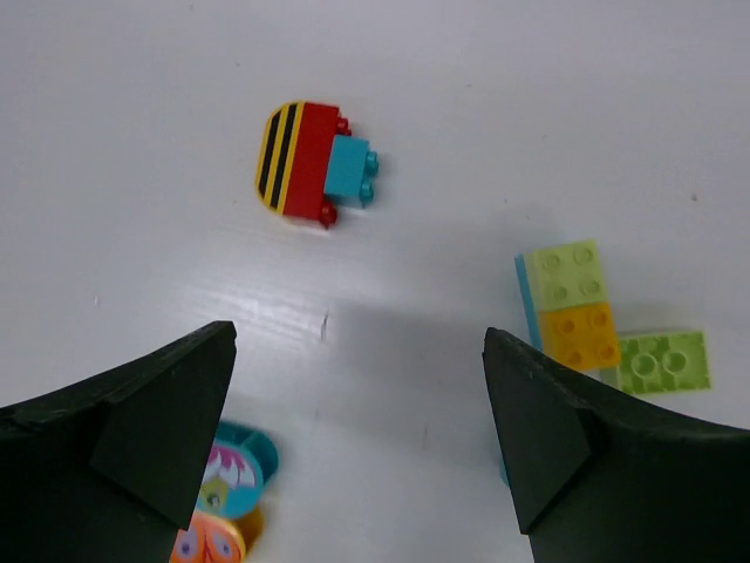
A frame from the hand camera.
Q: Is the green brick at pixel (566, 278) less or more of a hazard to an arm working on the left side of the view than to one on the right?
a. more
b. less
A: b
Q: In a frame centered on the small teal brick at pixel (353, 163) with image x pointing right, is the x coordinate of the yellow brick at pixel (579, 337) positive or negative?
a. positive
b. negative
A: a
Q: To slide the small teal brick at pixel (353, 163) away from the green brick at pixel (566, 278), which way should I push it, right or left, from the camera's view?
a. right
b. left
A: b
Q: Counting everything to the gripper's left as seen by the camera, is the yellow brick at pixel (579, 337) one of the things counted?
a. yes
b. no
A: b
